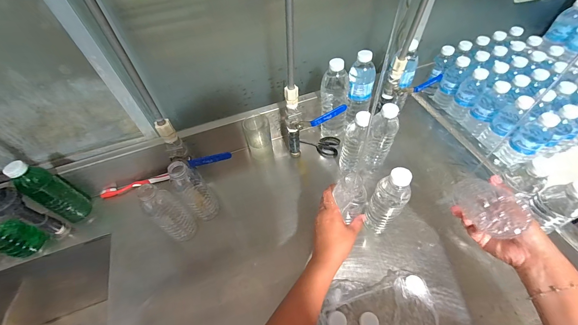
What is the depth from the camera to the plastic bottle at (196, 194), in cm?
52.9
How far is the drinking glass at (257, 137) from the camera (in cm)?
63.6
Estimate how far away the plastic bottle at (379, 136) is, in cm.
56.4
